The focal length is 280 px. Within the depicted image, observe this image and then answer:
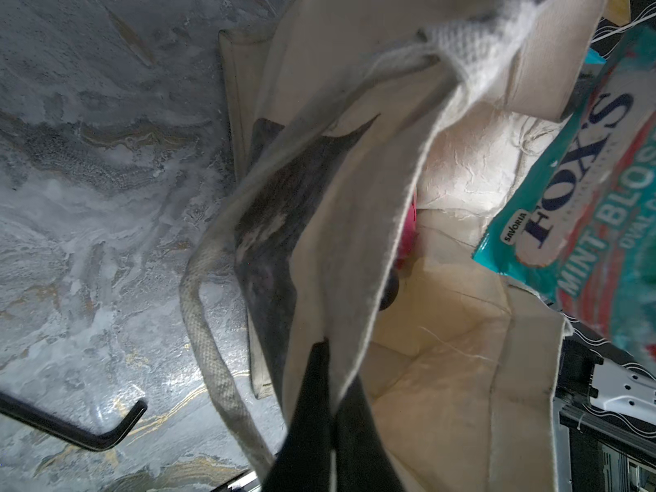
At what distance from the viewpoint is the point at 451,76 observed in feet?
0.190

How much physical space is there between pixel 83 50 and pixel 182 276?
0.196 meters

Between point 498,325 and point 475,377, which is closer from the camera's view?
point 475,377

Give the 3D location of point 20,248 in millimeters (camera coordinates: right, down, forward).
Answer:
(-235, 1, 220)

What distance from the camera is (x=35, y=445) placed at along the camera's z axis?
9.10 inches

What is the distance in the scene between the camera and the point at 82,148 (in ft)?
0.767

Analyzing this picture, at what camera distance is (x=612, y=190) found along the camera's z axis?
0.108m

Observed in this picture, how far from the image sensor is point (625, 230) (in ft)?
0.328

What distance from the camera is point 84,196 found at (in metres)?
0.236

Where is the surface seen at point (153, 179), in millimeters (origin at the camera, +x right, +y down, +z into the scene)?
(-161, -58, 259)

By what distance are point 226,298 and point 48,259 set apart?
0.458ft

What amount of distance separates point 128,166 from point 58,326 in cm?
13.4

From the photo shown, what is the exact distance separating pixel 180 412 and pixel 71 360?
101 mm

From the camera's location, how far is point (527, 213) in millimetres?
152

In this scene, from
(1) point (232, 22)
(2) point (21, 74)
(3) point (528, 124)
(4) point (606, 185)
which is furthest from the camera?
(1) point (232, 22)

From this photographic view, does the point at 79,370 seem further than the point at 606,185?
Yes

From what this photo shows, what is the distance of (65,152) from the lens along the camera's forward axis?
0.751 ft

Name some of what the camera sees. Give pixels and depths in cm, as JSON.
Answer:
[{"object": "teal snack packet", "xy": [633, 191], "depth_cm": 10.0}]
